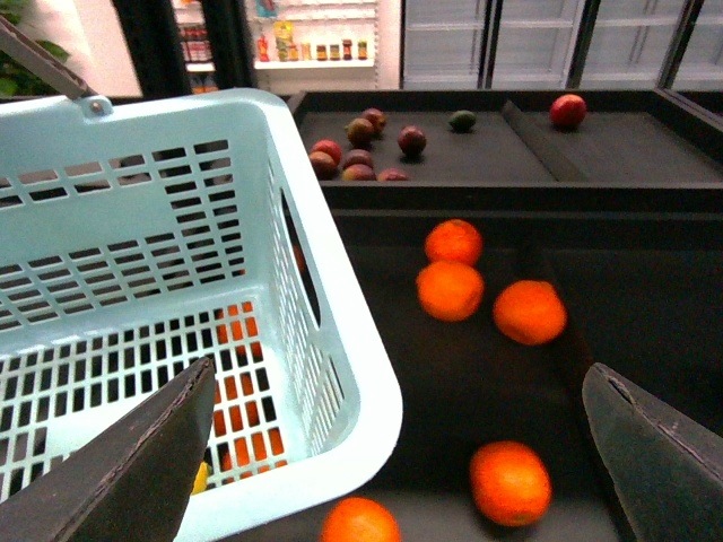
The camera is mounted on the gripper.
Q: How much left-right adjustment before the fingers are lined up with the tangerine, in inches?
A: right: 5.3 inches
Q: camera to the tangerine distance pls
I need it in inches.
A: 16.9 inches
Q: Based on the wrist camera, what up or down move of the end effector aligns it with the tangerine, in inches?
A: down: 12.4 inches
